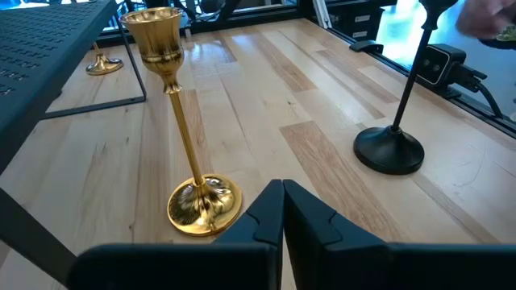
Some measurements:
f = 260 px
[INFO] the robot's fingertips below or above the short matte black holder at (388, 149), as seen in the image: below
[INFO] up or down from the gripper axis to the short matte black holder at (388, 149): down
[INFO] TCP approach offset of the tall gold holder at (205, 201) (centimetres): 10.5
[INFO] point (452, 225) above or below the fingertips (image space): below
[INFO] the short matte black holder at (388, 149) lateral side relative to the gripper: right
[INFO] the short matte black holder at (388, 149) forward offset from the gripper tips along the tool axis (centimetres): 16.3
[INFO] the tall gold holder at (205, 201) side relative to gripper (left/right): left
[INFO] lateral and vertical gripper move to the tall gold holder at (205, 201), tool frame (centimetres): left: 5.9; down: 6.9
